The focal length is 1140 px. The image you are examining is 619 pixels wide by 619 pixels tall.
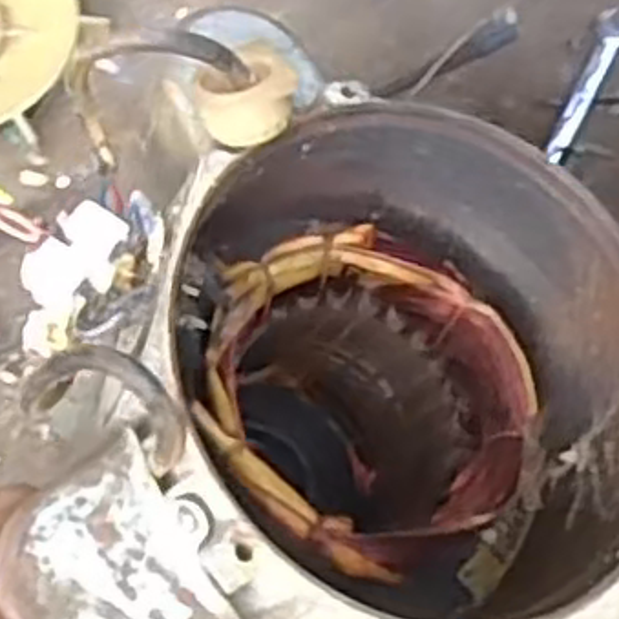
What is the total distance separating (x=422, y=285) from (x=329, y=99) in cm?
7.5

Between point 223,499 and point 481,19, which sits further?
point 481,19

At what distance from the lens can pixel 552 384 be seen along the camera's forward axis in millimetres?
388

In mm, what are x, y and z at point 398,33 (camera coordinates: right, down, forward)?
(45, -139, 573)

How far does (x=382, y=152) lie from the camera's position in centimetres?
35.6

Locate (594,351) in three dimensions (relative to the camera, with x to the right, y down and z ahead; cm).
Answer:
(9.0, 1.3, 36.8)

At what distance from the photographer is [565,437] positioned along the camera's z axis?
0.379 meters

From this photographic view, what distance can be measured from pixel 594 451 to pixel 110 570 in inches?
6.32

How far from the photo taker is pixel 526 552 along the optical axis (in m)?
0.375

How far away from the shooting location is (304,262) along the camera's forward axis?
35.5cm

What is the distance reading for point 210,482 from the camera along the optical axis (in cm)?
27.9

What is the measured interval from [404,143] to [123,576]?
15.5 cm

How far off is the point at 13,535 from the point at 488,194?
18.5 cm

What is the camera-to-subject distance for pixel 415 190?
0.379 meters

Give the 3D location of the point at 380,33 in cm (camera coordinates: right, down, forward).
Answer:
(3.6, -13.9, 57.2)

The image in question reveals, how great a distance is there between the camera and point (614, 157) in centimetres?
55.6

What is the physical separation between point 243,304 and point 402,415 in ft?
0.339

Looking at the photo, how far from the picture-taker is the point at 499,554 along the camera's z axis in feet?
1.235

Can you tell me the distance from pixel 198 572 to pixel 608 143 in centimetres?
35.3
